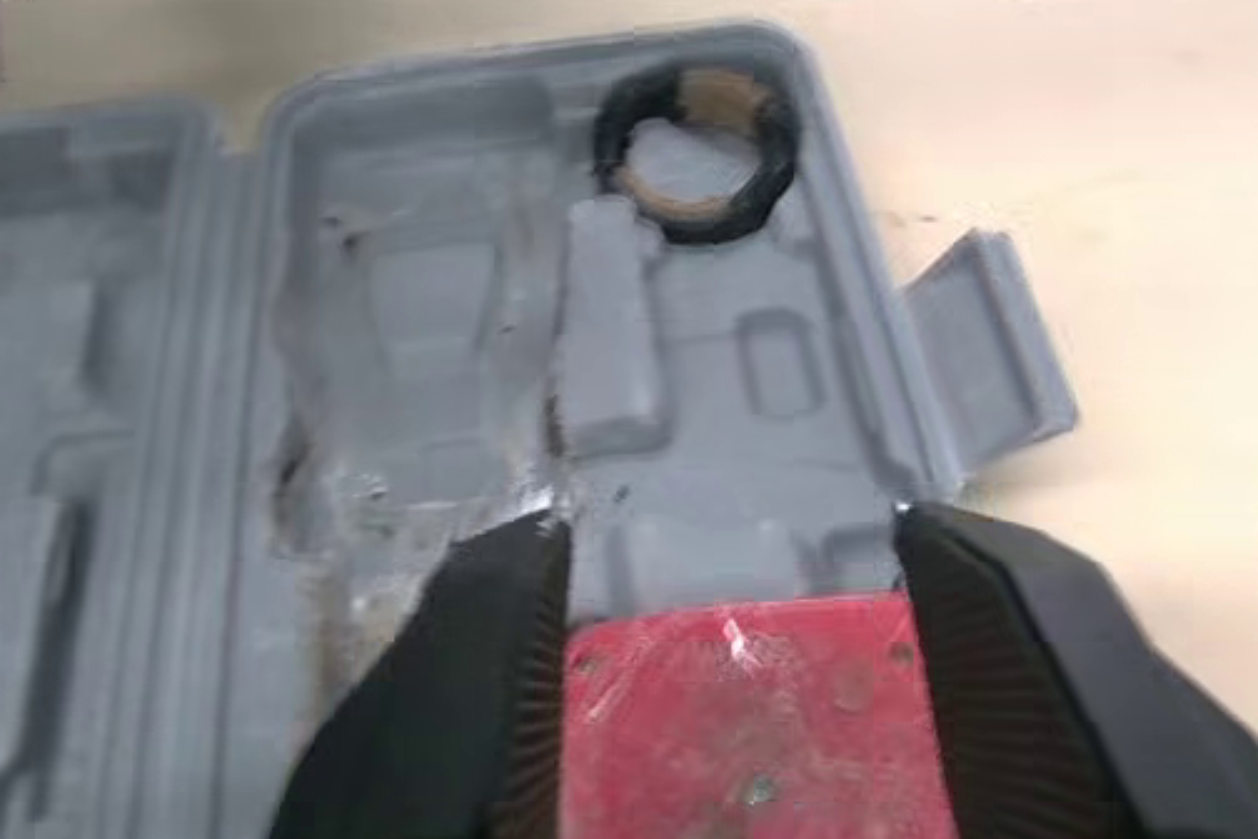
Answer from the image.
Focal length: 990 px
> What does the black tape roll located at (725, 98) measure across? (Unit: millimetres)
46 millimetres
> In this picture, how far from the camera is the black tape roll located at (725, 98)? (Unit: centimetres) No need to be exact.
22 centimetres
